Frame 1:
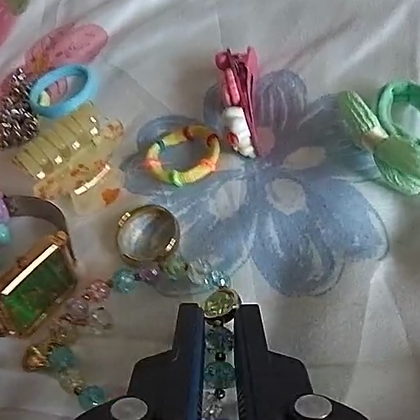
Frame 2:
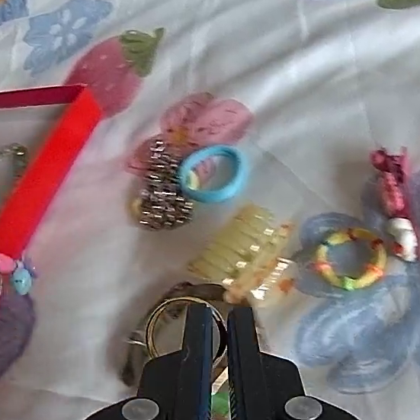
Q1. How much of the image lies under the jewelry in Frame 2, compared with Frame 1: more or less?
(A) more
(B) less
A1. (B) less

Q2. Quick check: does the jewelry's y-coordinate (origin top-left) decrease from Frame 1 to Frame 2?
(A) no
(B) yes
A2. (A) no

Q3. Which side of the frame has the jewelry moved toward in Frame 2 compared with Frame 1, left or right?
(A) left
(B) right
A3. (B) right

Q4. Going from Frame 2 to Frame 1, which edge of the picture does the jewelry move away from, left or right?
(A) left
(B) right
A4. (B) right

